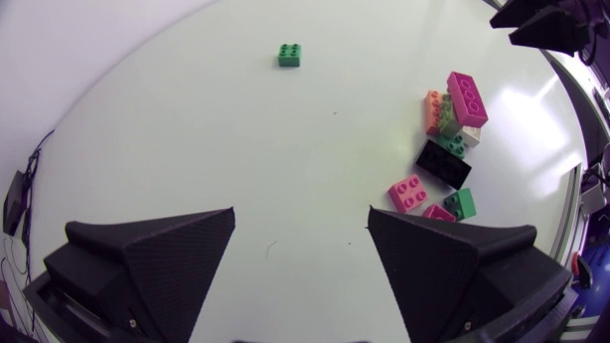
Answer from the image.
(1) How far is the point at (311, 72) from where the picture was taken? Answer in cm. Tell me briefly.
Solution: About 30.1 cm.
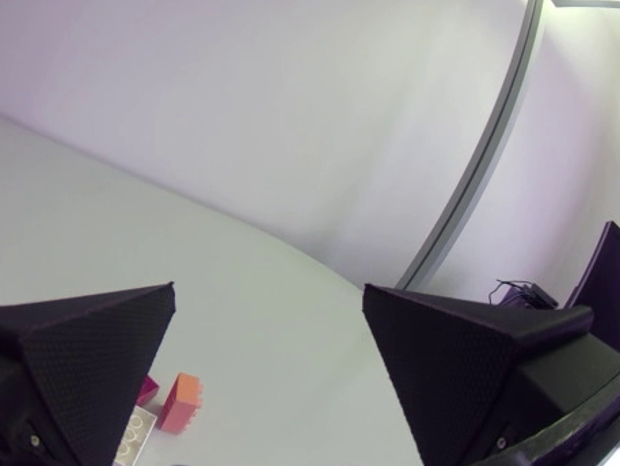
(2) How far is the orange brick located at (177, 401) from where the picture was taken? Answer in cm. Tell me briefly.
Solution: About 20.4 cm.
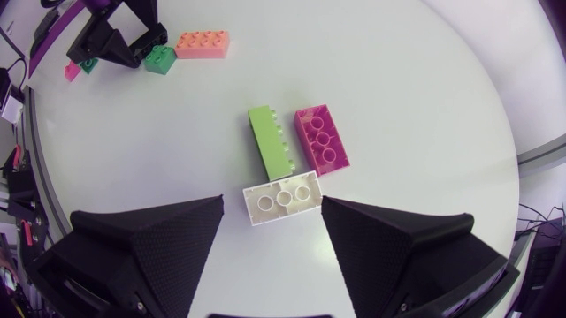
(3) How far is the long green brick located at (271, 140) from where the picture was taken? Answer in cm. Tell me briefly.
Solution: About 16.4 cm.
